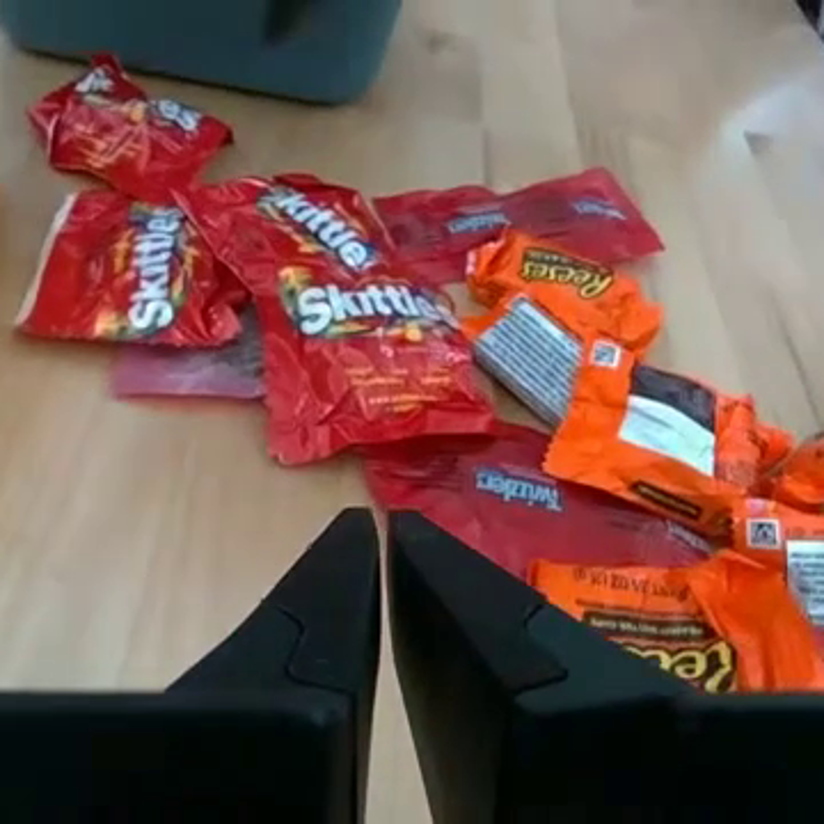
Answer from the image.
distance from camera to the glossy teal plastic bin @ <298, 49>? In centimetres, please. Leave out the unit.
31.6
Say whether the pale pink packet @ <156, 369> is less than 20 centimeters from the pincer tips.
Yes.
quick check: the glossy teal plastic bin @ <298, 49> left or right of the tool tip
left
